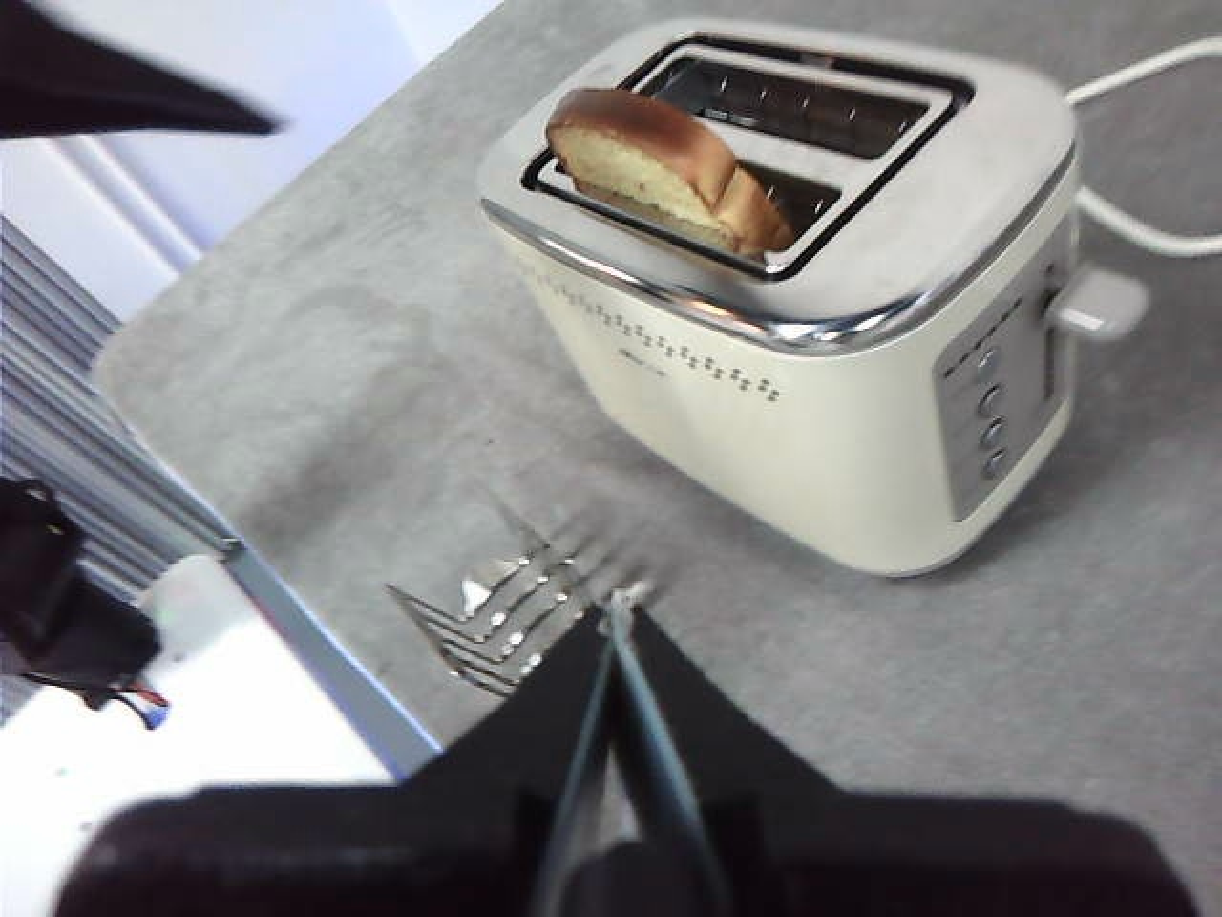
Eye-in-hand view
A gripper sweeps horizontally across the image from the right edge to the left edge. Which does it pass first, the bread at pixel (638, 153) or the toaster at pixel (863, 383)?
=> the toaster
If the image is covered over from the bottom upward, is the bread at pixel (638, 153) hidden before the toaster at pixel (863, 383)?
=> no
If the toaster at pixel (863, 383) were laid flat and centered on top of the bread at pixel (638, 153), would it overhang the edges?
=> yes
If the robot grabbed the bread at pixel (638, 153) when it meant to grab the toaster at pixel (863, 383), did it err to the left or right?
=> left
